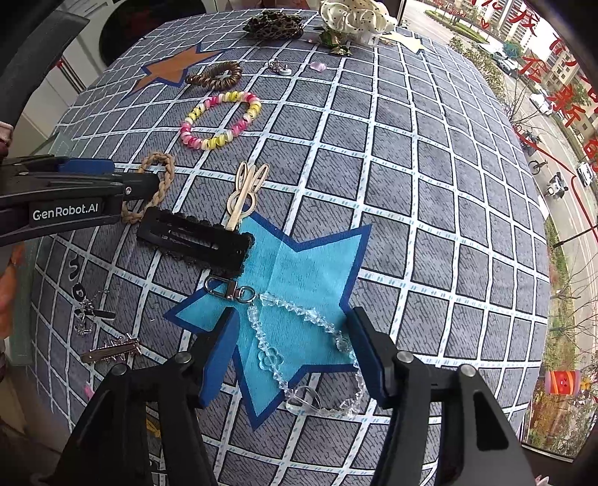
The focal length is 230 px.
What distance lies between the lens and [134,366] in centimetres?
11.5

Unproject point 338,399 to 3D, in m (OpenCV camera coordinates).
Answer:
(0.026, 0.084, 0.112)

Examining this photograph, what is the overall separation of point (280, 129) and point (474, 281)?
7.31 inches

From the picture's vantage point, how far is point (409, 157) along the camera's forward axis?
154mm

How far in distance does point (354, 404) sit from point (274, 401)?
0.047m

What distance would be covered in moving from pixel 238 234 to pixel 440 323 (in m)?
0.139

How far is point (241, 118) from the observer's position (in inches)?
6.47

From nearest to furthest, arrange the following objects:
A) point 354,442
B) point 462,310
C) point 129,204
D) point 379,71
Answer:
point 354,442, point 462,310, point 129,204, point 379,71

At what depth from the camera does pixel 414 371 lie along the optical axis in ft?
0.211

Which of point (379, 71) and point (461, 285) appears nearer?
point (461, 285)

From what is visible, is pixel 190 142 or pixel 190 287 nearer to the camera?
pixel 190 287

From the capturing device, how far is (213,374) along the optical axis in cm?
7.4

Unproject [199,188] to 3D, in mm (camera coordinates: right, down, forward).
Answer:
(-66, -47, 147)

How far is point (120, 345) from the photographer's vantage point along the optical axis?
0.370ft

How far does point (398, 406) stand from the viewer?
53mm

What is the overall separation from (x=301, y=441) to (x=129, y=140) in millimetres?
289

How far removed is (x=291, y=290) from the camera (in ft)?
0.424

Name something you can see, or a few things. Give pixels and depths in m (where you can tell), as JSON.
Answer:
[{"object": "rabbit clip", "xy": [245, 190], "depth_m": 0.143}, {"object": "black snap clip", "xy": [194, 239], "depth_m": 0.133}, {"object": "clear bead chain", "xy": [299, 310]}, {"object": "light blue star", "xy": [299, 269], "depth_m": 0.132}, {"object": "silver clasp", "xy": [230, 289], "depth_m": 0.128}, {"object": "silver clip", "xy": [111, 349], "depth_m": 0.112}]
